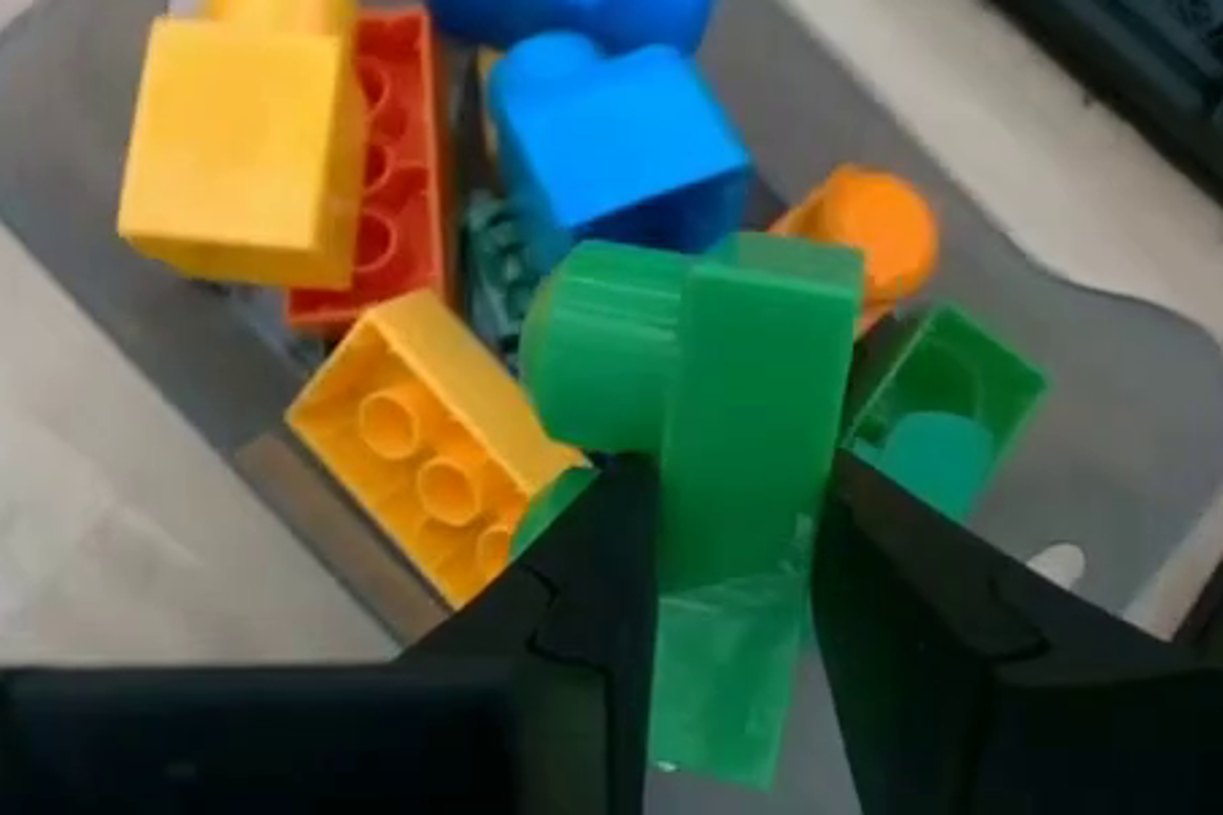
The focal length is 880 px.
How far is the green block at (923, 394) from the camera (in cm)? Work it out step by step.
Real span: about 3.8 cm
Edges: (869, 360), (1008, 448)
Apparent span = sqrt((1008 - 869)^2 + (448 - 360)^2) = 165 px
Distance = focal length * real span / apparent span = 880 * 3.8 / 165 = 20.3 cm
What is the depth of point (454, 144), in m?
0.193
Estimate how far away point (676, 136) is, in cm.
13.8
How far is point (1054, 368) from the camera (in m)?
0.238
